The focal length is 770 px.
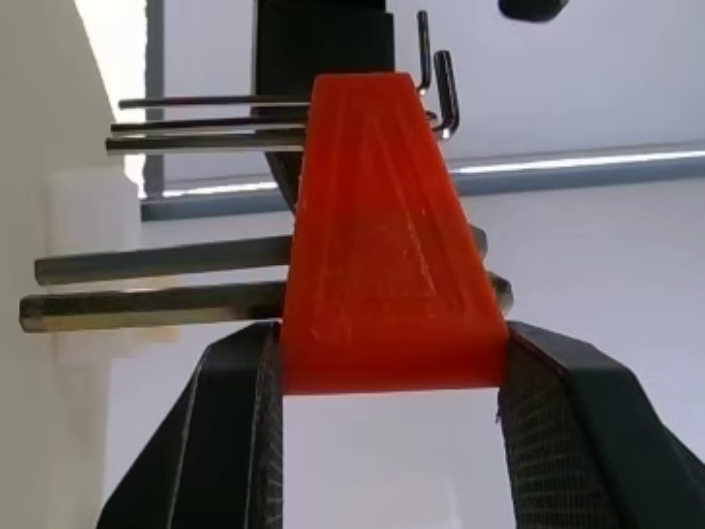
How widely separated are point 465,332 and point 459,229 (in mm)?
18

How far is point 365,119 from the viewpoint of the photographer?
0.406 feet

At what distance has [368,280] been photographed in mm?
100

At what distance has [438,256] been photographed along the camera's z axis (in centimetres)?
10.3

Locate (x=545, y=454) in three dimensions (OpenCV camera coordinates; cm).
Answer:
(2.0, 2.0, 8.1)

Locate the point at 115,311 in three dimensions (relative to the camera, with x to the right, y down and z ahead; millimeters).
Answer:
(-32, 6, 102)

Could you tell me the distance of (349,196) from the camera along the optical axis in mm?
111

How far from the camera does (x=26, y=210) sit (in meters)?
0.506

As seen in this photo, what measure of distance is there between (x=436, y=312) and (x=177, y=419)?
37 millimetres

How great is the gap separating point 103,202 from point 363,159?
480 millimetres

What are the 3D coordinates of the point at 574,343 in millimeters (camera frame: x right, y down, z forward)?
(25, 9, 90)

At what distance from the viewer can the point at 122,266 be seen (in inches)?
4.31

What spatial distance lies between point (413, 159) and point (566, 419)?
52mm

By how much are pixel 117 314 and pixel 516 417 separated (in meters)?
0.054

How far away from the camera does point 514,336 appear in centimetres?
9.3

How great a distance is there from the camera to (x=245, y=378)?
7.8cm

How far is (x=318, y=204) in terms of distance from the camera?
10.9 centimetres
